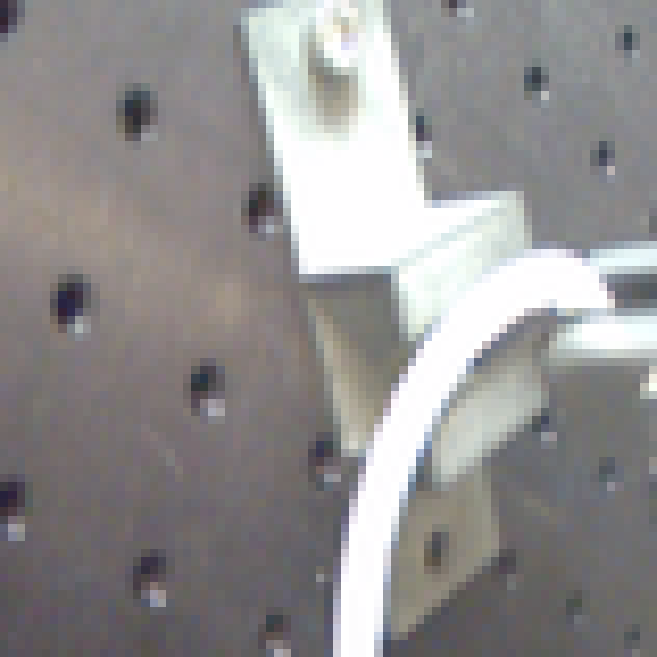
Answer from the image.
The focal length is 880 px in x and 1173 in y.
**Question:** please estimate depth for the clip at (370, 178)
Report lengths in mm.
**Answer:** 147 mm.

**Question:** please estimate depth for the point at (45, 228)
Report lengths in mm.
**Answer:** 121 mm.

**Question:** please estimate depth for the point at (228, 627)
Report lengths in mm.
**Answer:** 137 mm.

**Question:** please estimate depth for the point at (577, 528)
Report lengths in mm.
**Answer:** 181 mm.

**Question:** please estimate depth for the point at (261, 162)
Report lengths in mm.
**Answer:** 140 mm.

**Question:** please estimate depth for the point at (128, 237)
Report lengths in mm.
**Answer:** 128 mm.

